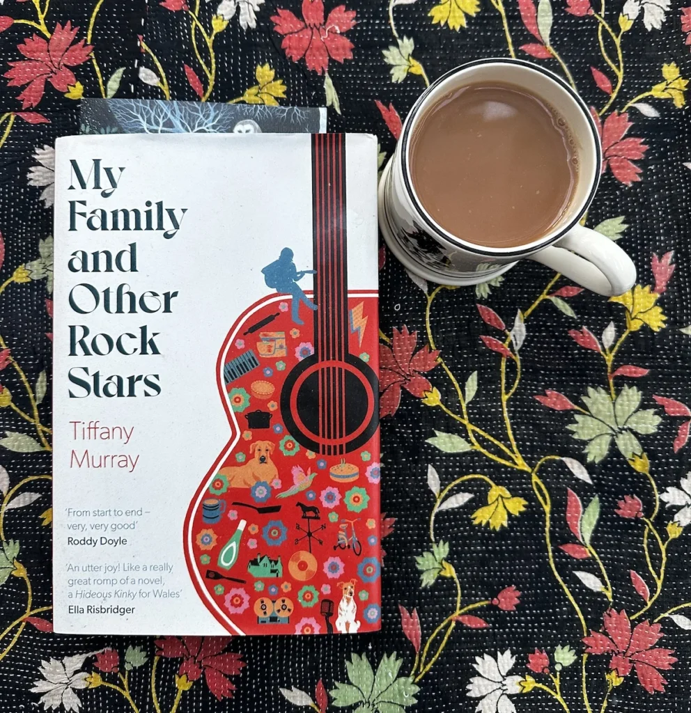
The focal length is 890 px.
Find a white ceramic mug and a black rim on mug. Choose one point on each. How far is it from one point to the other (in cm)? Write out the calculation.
White ceramic mug: at (490, 260), depth ≈ 36.5 cm
Black rim on mug: at (457, 240), depth ≈ 35.8 cm
Gap in the image plane ≈ 1.6 cm
Depth gap = 36.5 - 35.8 = 0.7 cm
Distance = √(gap in the image plane² + depth gap²) = √(1.6² + 0.7²) = 1.7 cm
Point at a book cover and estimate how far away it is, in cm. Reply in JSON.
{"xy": [217, 386], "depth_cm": 40.0}
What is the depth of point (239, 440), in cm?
40.1
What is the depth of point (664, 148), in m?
0.43
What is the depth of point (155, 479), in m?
0.40
